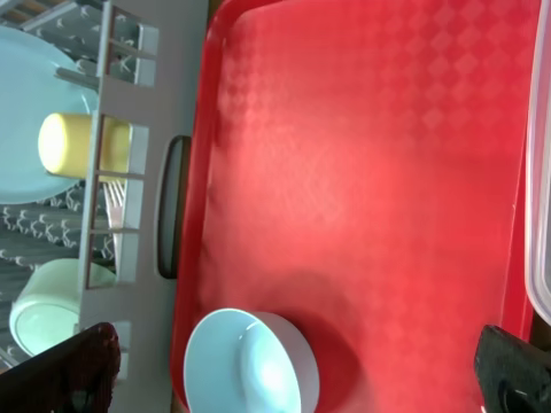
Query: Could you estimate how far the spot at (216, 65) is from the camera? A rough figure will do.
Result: 38 cm
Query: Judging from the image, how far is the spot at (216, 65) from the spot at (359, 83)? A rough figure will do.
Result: 16 cm
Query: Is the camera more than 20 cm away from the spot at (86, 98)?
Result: Yep
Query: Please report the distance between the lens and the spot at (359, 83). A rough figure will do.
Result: 28 cm
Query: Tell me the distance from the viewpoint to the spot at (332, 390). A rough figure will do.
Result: 28 cm
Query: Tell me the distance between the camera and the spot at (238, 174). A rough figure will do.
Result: 35 cm
